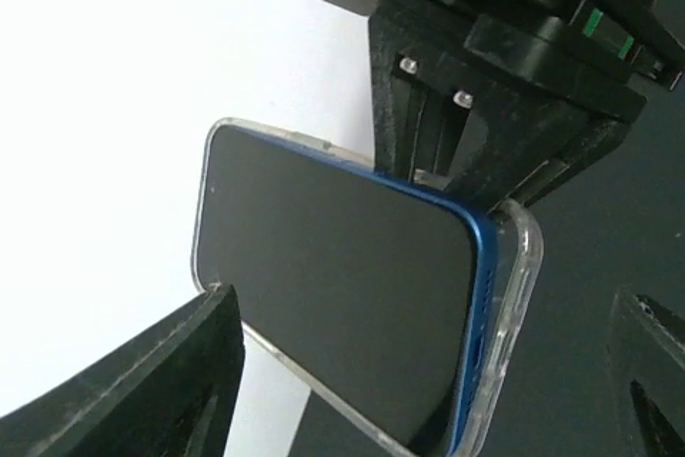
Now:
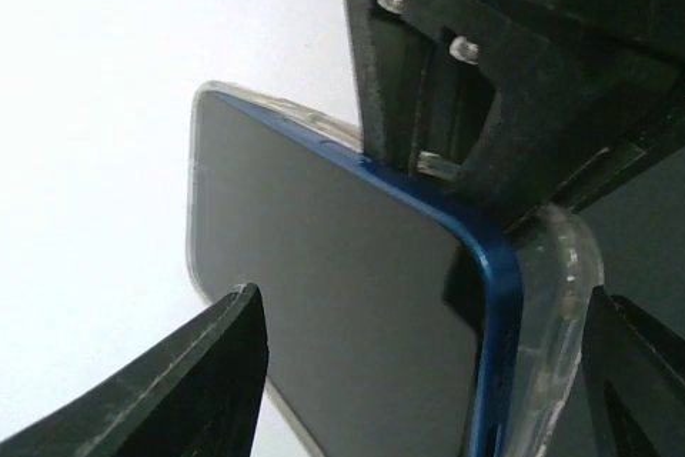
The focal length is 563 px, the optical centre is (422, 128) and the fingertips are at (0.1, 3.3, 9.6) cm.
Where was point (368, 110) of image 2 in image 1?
[383, 139]
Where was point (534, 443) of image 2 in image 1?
[502, 355]
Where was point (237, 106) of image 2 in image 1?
[258, 137]
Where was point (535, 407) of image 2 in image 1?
[502, 330]
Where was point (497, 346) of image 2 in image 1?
[484, 282]
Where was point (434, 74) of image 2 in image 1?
[426, 115]
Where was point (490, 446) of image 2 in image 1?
[476, 350]
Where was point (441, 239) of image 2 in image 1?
[444, 219]
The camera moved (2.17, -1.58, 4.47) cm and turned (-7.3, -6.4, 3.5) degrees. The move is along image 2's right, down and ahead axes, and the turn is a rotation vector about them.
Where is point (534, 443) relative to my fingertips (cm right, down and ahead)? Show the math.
Same point in image 1: (502, 355)
Lens distortion: small
With the camera's turn undone = (502, 355) rotated by (7.3, 6.4, -3.5) degrees = (574, 272)
Parallax in y = 272 - 443 = -171 px
Pixels from centre = 272 - 128 = 144 px
Depth = (focal length · move down - pixels from centre · move ahead) / parallax = (563 · (-1.58) - 144 · 4.47) / (-171) = (-889.54 - 643.68) / (-171) = -1533.22 / (-171) = 9.0 cm
Right of the camera = (x - centre x) · depth / focal length = (534 - 422) · 9.0 / 563 = 1.8 cm
Down from the camera = (y - centre y) · depth / focal length = (443 - 128) · 9.0 / 563 = 5.0 cm
From the fingertips = (right, down, depth) - fingertips = (1.8, 5.0, 9.0) - (0.1, 3.3, 9.6) = (1.7, 1.7, -0.6) cm
Between the fingers? maybe
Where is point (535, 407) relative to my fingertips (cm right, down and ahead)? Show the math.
Same point in image 1: (502, 330)
Lens distortion: small
With the camera's turn undone = (502, 330) rotated by (7.3, 6.4, -3.5) degrees = (573, 249)
Parallax in y = 249 - 407 = -158 px
Pixels from centre = 249 - 128 = 121 px
Depth = (focal length · move down - pixels from centre · move ahead) / parallax = (563 · (-1.58) - 121 · 4.47) / (-158) = (-889.54 - 540.87) / (-158) = -1430.41 / (-158) = 9.1 cm
Right of the camera = (x - centre x) · depth / focal length = (535 - 422) · 9.1 / 563 = 1.8 cm
Down from the camera = (y - centre y) · depth / focal length = (407 - 128) · 9.1 / 563 = 4.5 cm
From the fingertips = (right, down, depth) - fingertips = (1.8, 4.5, 9.1) - (0.1, 3.3, 9.6) = (1.7, 1.2, -0.5) cm
Between the fingers? yes
